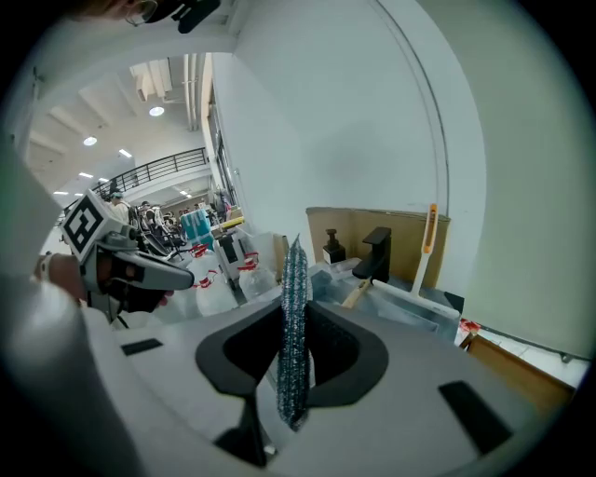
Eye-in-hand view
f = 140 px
Query: Checking: how far is pixel [184, 166] from my camera right now?
a: 2.72 m b: 4.48 m
Result: b
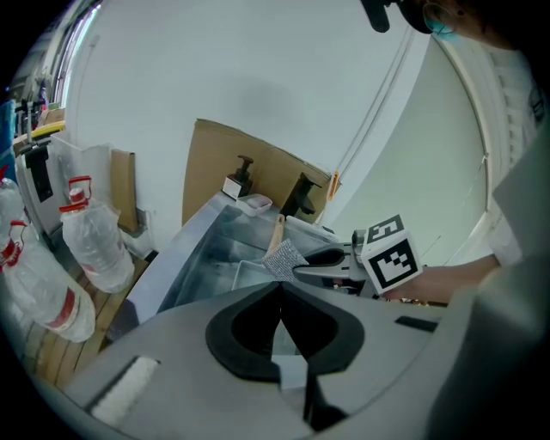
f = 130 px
Query: Checking: how far is pixel [236, 164] from my camera right now?
a: 0.74 m b: 0.45 m
Result: b
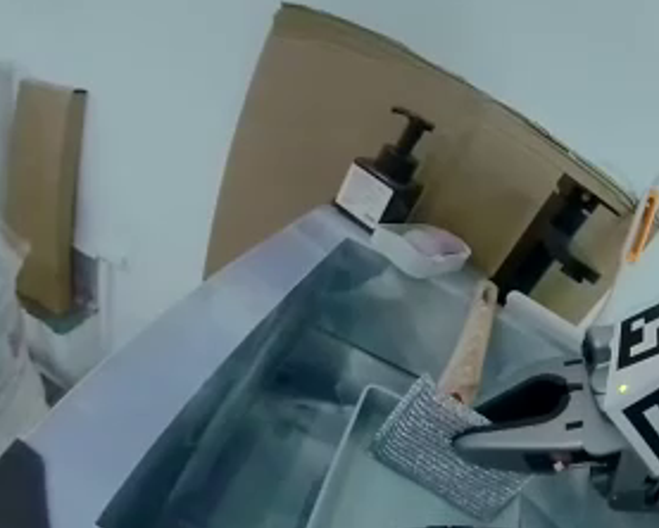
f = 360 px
Query: Checking: how far is pixel [603, 196] from my camera right now?
a: 0.40 m b: 0.24 m
Result: a
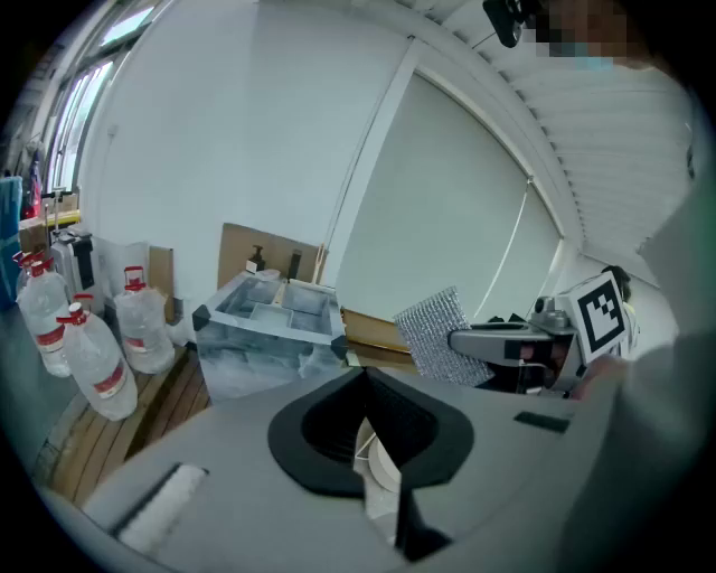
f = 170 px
Query: Checking: how far is pixel [272, 245] from my camera right now?
a: 0.42 m b: 0.85 m
Result: b
